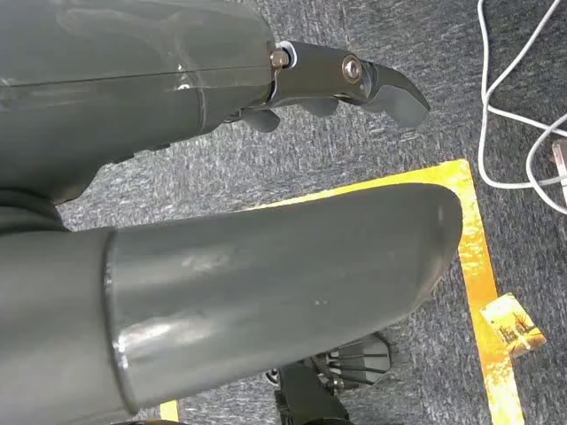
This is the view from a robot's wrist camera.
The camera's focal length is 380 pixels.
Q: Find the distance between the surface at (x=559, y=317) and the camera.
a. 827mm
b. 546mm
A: b.
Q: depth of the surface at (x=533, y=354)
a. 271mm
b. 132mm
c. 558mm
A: c.
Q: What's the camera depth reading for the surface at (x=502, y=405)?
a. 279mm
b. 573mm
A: b.
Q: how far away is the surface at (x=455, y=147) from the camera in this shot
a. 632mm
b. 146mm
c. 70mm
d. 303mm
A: a.
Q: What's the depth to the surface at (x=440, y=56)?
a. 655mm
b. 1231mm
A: a.
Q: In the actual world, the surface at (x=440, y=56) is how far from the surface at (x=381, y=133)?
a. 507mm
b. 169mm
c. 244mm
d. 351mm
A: b.
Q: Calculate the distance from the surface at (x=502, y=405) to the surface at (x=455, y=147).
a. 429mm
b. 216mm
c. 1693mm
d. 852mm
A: a.
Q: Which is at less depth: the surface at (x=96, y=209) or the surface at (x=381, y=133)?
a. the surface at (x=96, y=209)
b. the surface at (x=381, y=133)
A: b.
